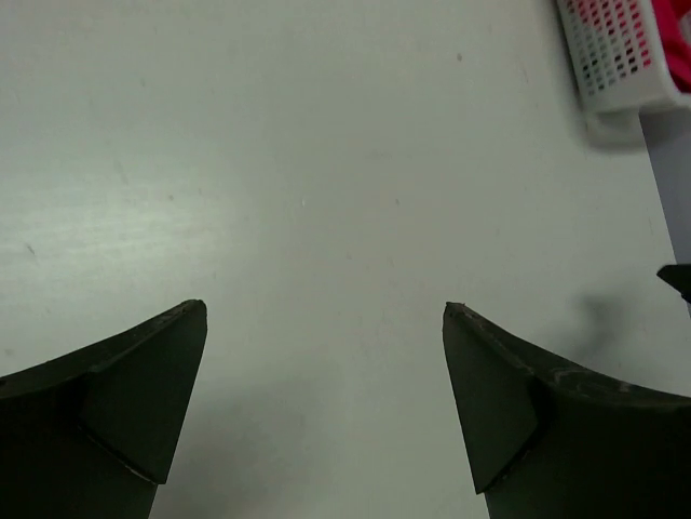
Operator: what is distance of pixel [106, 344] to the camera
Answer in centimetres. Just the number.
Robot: 10.2
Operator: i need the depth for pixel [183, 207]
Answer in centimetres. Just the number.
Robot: 26.4
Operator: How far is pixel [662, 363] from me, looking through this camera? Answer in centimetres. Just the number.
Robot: 56.6
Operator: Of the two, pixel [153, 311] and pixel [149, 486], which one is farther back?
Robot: pixel [153, 311]
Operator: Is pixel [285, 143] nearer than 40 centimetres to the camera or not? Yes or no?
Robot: Yes
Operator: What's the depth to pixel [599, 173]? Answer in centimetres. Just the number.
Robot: 54.6
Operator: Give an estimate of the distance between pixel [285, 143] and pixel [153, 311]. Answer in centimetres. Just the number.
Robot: 14.8
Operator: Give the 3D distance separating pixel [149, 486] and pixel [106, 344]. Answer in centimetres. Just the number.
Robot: 3.9
